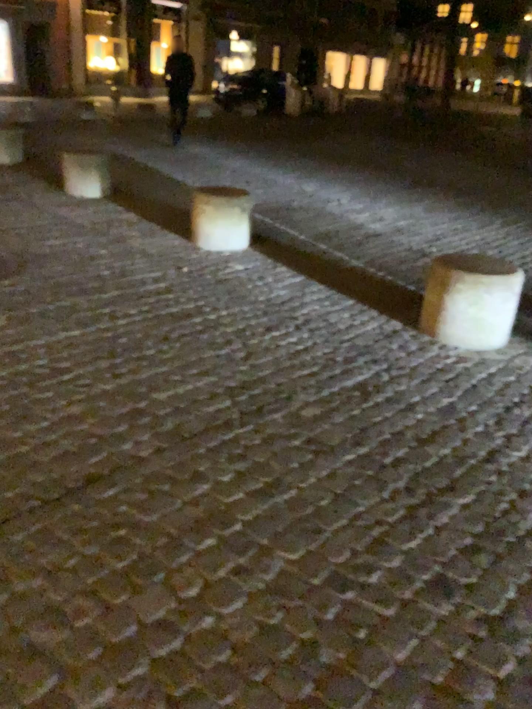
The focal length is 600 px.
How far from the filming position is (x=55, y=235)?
4.88 meters

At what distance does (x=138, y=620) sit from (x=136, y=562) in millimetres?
202

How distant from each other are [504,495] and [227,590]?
3.58 feet

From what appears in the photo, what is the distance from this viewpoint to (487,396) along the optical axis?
2877 mm

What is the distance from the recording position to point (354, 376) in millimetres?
2924

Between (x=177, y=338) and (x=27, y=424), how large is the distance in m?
1.04

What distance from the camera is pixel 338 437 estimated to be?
2404mm

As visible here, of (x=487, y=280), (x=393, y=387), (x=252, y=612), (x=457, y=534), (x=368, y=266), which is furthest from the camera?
(x=368, y=266)

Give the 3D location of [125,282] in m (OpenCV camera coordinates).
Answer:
(-0.93, -0.42, 3.94)

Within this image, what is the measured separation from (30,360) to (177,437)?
960mm

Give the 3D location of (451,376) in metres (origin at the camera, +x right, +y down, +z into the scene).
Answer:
(0.95, 0.15, 3.03)

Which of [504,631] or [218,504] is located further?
[218,504]

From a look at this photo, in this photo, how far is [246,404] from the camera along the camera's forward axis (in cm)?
260

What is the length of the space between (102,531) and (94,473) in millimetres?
301

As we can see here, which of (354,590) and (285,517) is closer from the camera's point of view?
(354,590)

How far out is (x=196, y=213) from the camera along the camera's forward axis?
4.83 meters

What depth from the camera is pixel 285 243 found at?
493 cm

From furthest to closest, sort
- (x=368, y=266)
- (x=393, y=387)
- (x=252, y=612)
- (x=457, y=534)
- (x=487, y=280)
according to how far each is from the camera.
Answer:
(x=368, y=266) → (x=487, y=280) → (x=393, y=387) → (x=457, y=534) → (x=252, y=612)

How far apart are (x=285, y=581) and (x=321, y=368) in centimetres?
142

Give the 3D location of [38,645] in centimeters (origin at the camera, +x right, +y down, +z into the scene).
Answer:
(-56, 74, 147)

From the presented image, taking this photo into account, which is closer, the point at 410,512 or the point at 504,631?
the point at 504,631

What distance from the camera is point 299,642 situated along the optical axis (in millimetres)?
1514

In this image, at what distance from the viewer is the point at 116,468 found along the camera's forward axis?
2113 millimetres
